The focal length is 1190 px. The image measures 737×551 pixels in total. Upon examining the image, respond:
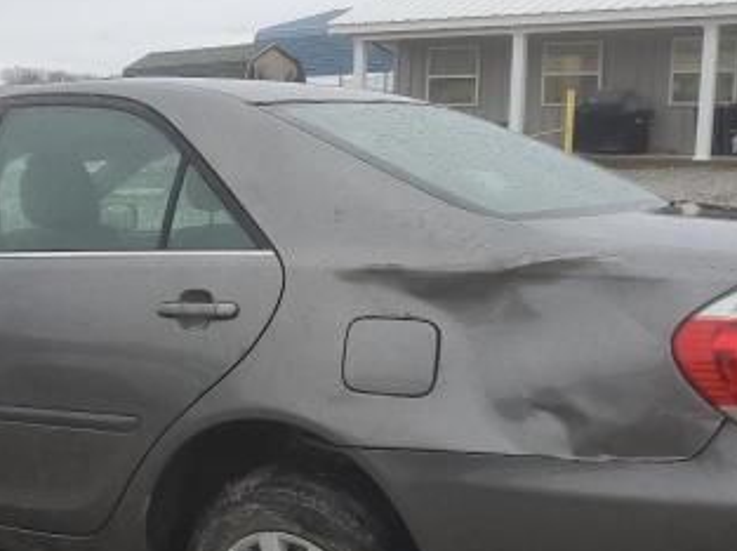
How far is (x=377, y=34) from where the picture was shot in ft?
75.2

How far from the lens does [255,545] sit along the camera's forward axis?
9.18 feet

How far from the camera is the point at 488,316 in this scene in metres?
2.56

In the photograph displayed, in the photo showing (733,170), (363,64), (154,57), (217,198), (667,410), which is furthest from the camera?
(154,57)

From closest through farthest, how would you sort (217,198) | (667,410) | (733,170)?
(667,410) < (217,198) < (733,170)

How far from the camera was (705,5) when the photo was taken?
20.0 m

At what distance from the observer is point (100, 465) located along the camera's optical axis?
9.65 ft

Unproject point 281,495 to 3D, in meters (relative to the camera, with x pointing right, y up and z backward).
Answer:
(-0.20, -0.51, -2.76)

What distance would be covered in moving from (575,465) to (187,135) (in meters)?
1.27

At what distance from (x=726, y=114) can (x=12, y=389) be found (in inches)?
771

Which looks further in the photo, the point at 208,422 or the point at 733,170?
the point at 733,170

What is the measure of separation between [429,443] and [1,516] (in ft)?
4.27

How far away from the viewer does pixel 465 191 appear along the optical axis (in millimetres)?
2866

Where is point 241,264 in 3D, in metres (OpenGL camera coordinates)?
(-0.30, 0.03, -2.79)

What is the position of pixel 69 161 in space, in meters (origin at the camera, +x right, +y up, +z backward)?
(-0.82, 0.31, -3.21)

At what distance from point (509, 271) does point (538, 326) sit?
0.13 m

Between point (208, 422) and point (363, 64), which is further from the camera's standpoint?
point (363, 64)

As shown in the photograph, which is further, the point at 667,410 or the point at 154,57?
the point at 154,57

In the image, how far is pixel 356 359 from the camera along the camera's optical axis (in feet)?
8.66

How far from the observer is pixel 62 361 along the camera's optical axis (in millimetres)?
2941

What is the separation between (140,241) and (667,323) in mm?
1284

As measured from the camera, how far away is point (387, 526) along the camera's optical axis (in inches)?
106

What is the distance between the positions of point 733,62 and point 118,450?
20.5 m
